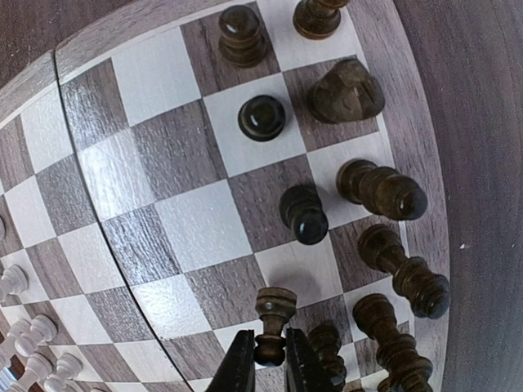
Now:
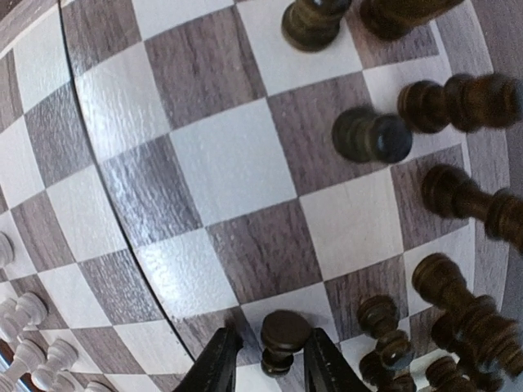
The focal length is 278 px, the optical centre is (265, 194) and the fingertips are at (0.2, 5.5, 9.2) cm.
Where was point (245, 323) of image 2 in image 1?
[217, 343]
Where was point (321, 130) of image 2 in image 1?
[270, 203]
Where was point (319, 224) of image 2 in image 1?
[271, 273]
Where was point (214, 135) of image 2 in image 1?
[188, 206]
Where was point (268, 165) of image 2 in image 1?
[230, 229]
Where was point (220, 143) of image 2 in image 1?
[193, 212]
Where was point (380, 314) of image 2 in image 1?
[323, 342]
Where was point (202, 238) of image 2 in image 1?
[182, 280]
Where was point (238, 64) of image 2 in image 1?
[205, 151]
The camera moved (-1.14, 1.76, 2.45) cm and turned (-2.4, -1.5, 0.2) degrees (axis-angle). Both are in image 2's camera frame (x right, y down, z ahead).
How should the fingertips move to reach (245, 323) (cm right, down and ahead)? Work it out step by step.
Same point in image 1: (217, 343)
Lens distortion: too large to triangulate
Estimated depth: about 9.2 cm
Right of the camera: about -0.7 cm
Down from the camera: about 4.7 cm
From the fingertips = (right, down, depth) - fingertips = (-0.7, 4.7, 9.2) - (0.2, 5.5, 9.2) = (-0.9, -0.8, 0.0) cm
Is that point where the fingertips would close? yes
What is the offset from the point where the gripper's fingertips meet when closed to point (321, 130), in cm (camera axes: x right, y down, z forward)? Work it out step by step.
Same point in image 1: (270, 203)
Lens distortion: small
With the camera's turn undone = (270, 203) rotated by (2.4, 1.5, -0.2) degrees = (277, 191)
Shift in y = 191 - 130 = 61 px
Pixels from centre = 191 - 194 = -3 px
Depth = (focal length * move down - pixels from centre * move ahead) / shift = (278 * 1.76 - (-3) * 2.45) / 61 = (489.28 - (-7.35)) / 61 = 496.63 / 61 = 8.1 cm
Right of the camera = (x - centre x) * depth / focal length = (321 - 265) * 8.1 / 278 = 1.6 cm
Down from the camera = (y - centre y) * depth / focal length = (130 - 194) * 8.1 / 278 = -1.9 cm
From the fingertips = (right, down, depth) - fingertips = (1.6, -1.9, 8.1) - (0.2, 5.5, 9.2) = (1.4, -7.4, -1.1) cm
Is that point where the fingertips would close? no
